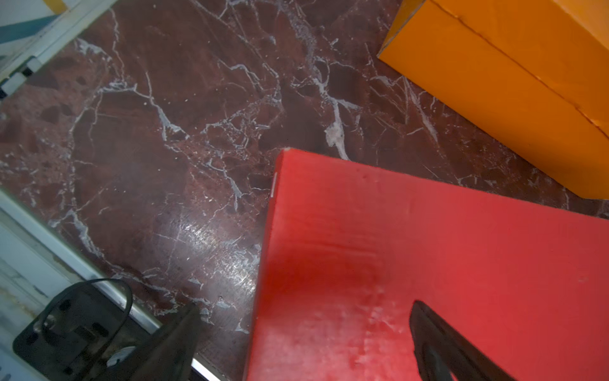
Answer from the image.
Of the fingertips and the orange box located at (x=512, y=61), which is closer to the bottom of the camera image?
The fingertips.
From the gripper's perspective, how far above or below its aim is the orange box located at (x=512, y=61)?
Up: 9.7 cm.
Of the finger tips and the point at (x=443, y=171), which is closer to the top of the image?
The point at (x=443, y=171).
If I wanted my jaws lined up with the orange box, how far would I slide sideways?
Right: 16.5 cm.
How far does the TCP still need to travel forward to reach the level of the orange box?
~13.1 cm.
